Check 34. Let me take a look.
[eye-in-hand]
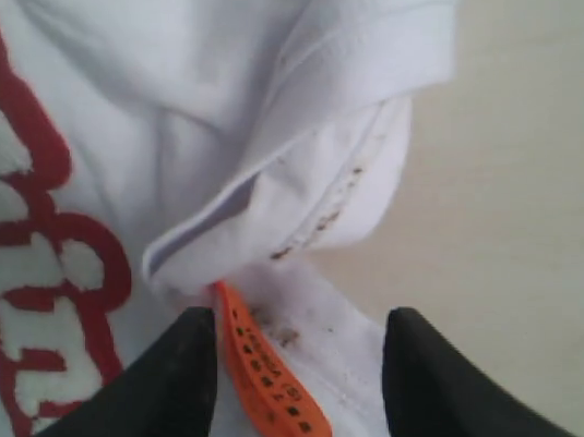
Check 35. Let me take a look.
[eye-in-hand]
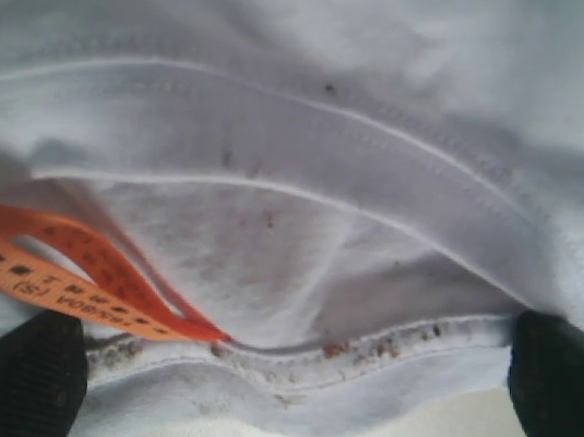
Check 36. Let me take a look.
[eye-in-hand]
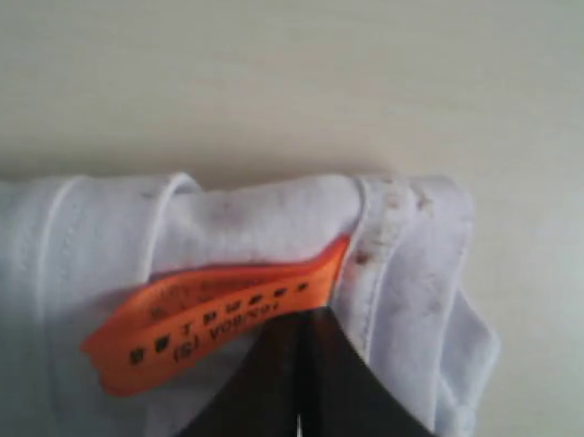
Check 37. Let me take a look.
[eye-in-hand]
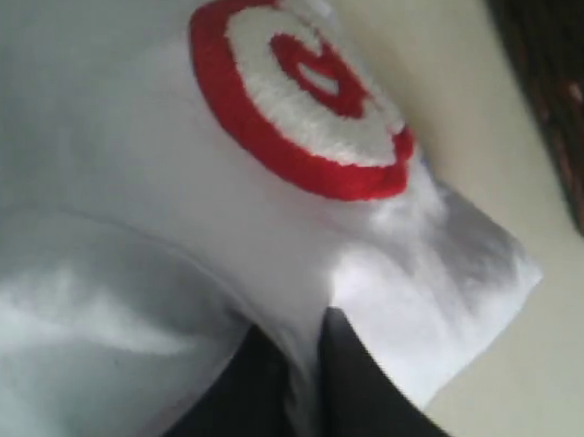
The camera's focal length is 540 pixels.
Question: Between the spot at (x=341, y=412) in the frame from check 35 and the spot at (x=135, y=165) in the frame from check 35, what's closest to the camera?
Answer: spot at (x=135, y=165) in the frame from check 35

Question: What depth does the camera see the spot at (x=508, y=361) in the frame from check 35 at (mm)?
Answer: 124

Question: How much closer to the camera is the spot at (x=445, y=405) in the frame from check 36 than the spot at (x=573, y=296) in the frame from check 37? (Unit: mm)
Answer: 235

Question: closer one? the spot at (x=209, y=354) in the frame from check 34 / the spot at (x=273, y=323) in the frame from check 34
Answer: spot at (x=209, y=354) in the frame from check 34

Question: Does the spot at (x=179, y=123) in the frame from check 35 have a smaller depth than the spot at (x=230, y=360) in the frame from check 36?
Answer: yes

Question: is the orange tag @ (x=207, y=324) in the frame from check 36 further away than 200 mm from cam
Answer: no

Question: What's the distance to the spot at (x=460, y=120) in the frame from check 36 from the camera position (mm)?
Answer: 135

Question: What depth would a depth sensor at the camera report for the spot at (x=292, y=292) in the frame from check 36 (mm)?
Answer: 103

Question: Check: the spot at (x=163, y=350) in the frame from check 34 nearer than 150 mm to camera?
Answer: yes

